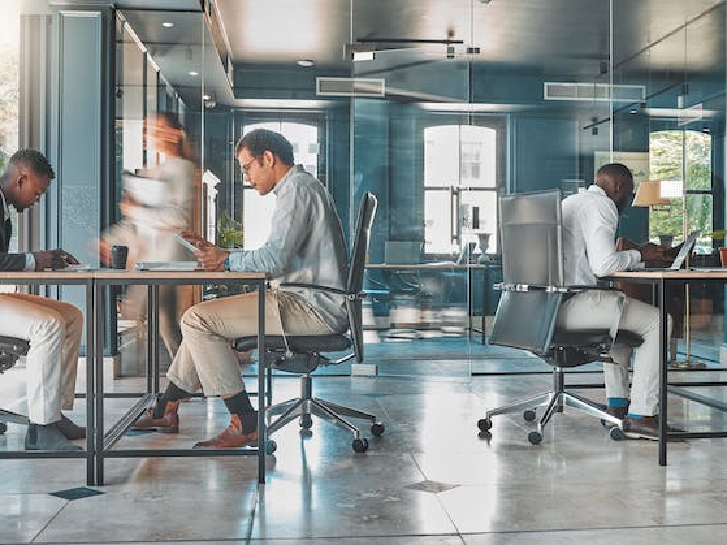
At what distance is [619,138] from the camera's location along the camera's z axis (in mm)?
6773

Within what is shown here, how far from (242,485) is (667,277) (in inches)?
68.4

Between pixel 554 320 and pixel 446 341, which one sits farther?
pixel 446 341

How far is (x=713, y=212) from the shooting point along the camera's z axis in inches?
259

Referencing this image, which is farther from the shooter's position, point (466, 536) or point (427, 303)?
point (427, 303)

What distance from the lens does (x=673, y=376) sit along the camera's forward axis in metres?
6.33

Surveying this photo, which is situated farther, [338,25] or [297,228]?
[338,25]

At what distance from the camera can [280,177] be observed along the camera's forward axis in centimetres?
377

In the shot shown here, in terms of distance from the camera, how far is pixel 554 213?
3.84 metres

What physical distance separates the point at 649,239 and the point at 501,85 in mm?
1632

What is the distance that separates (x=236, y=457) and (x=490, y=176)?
3713 millimetres

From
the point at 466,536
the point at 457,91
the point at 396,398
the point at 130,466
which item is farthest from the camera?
the point at 457,91

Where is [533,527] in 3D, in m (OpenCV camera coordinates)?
(0.50, 0.75, 2.64)

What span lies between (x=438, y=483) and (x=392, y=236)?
12.3 ft

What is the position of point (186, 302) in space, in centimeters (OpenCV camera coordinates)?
(-102, 17, 530)

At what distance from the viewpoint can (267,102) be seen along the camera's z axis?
23.7 feet

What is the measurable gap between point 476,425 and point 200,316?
153cm

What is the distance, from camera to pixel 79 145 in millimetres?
6057

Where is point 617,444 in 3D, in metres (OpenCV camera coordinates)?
(1.09, 0.74, 3.86)

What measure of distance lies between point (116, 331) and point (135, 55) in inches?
76.8

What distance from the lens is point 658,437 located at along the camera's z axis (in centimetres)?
366

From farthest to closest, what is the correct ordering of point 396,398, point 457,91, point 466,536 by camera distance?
point 457,91, point 396,398, point 466,536

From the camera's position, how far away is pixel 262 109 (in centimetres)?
710
